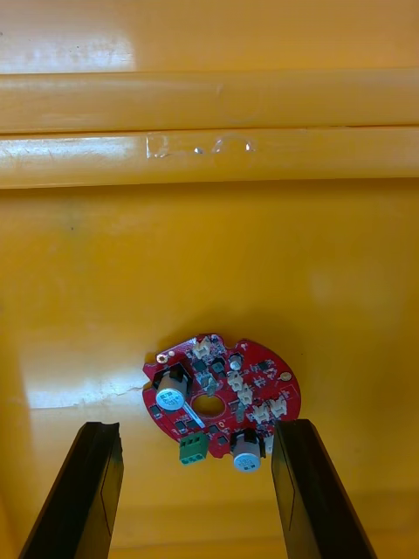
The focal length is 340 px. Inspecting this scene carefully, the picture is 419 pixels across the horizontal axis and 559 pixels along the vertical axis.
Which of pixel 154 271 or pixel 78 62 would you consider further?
pixel 154 271

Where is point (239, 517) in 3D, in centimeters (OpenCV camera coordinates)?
(2.8, 18.1, 24.9)

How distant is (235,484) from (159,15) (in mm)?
277

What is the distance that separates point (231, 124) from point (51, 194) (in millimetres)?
104

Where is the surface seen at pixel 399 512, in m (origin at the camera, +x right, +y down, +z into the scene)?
(0.149, 0.182, 0.256)

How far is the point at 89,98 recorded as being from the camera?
9.6 centimetres

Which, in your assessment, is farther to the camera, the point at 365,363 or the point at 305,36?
the point at 365,363

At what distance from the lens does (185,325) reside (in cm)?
19.3

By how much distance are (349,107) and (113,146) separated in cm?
7.0

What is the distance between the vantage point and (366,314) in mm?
195

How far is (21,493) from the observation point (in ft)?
0.762

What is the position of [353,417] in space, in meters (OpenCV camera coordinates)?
(0.099, 0.095, 0.221)

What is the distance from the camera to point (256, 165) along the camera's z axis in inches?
4.08

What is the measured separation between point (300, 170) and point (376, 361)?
153 millimetres

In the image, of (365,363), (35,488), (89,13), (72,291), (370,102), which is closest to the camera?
(370,102)

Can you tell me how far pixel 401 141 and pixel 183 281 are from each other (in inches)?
4.57

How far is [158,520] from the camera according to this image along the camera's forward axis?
24.7 cm

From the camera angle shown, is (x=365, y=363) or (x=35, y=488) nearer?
(x=365, y=363)

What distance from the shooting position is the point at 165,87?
3.79 inches

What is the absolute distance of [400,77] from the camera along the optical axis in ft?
0.318

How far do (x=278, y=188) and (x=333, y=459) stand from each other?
19.0cm

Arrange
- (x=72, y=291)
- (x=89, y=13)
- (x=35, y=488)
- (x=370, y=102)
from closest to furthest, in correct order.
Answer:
(x=370, y=102)
(x=89, y=13)
(x=72, y=291)
(x=35, y=488)

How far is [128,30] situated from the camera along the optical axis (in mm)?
144
